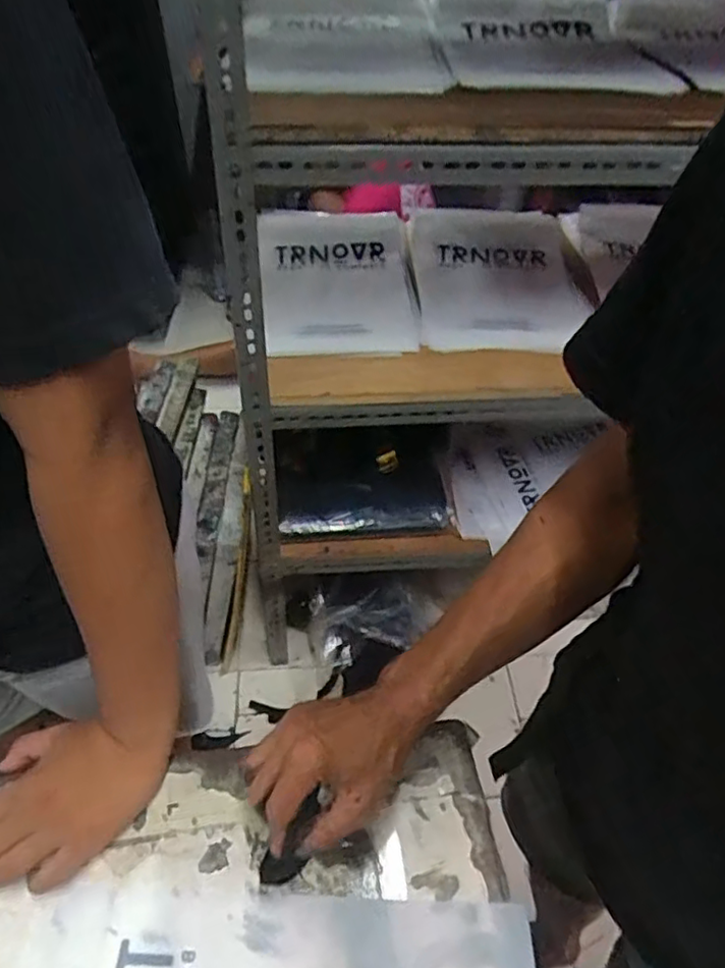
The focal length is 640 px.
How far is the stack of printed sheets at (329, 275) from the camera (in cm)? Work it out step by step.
Edges: (261, 284), (412, 284)
Actual size ~ 25.2 cm
Apparent size = 412 - 261 = 151 px
Distance = focal length * actual size / apparent size = 640 * 25.2 / 151 = 106.8 cm
